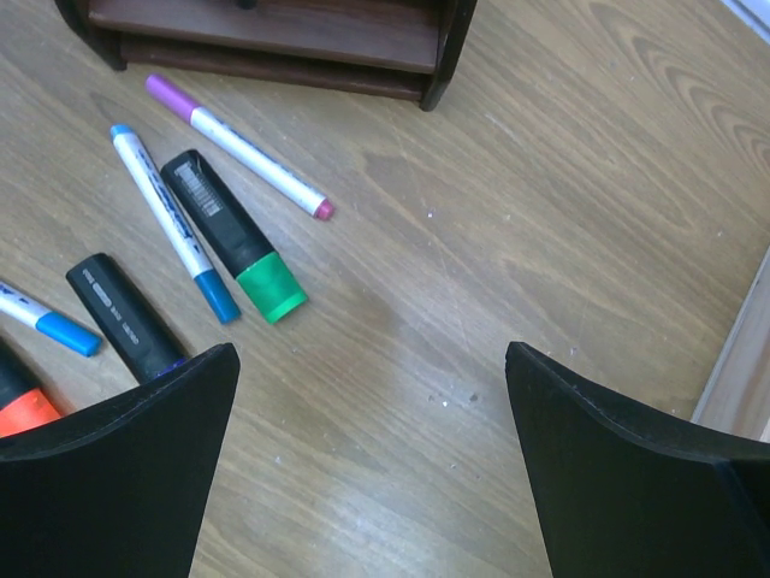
Prompt: Tell me the sideways distance I'd have to cover to line up with the orange-and-black highlighter located at (25,408).
Response: Close to 18.2 cm left.

Prompt: how far left-right is the pink cap located at (164,90) relative to the hand
Response: Roughly 11.6 cm left.

Prompt: Could you tell me how far to the left or right the blue-capped marker located at (129,147) is from the fingers?
Response: 13.4 cm left, more or less.

